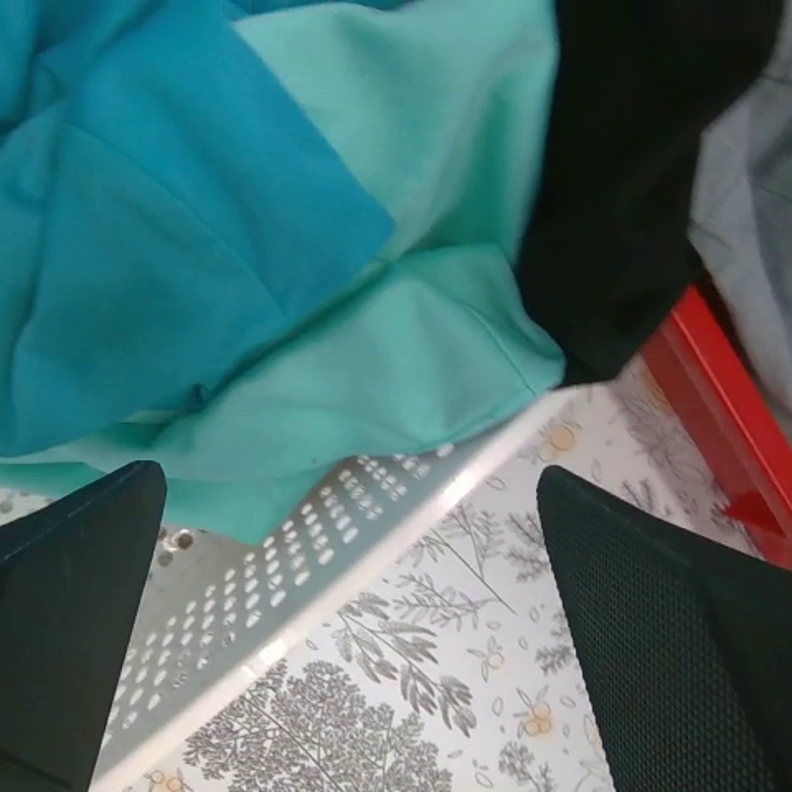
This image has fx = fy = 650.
With respect to the gripper tips, the lateral displacement of the teal cloth at (428,94) is 0.02 metres right.
The depth at the teal cloth at (428,94) is 0.18 metres.
